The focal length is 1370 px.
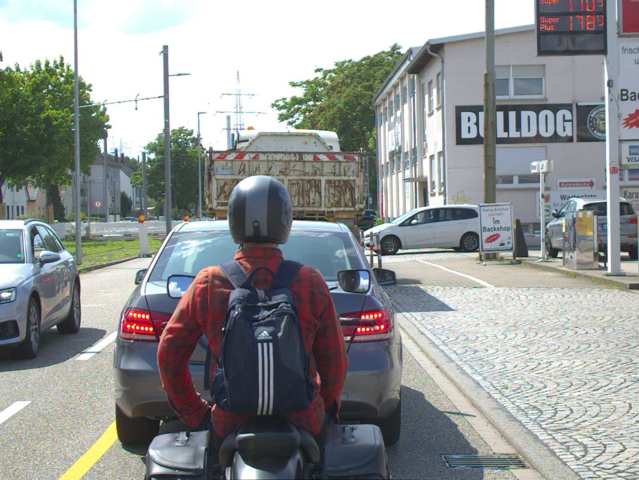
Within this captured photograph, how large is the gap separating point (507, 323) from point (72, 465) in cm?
1029

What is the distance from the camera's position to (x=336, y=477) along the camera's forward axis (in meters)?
4.80

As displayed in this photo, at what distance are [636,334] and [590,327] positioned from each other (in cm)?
102

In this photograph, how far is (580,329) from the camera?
16.6 metres

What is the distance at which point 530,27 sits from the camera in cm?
4928

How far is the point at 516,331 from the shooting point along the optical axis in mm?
16649

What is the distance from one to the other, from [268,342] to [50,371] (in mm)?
8961

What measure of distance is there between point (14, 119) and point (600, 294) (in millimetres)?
56180

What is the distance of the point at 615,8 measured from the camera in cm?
2545

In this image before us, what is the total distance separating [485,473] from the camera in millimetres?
8318

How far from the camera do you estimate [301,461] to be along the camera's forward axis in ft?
15.2

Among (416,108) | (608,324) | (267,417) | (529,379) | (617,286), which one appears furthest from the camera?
(416,108)

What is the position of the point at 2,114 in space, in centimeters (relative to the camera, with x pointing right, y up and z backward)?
(-1449, 569, -6251)

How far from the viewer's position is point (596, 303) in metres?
20.7

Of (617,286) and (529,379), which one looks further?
(617,286)

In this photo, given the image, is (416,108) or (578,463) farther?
(416,108)

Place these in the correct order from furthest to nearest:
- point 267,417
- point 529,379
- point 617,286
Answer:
point 617,286 → point 529,379 → point 267,417

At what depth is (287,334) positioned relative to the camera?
461cm

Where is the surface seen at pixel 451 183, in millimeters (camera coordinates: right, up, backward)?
(5078, 2142, -52740)

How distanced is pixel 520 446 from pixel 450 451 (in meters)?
0.57

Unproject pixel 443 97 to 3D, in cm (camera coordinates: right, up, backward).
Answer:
(507, 574, -5570)

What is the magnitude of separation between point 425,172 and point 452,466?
5560 centimetres

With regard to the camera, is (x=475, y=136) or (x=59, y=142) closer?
(x=475, y=136)
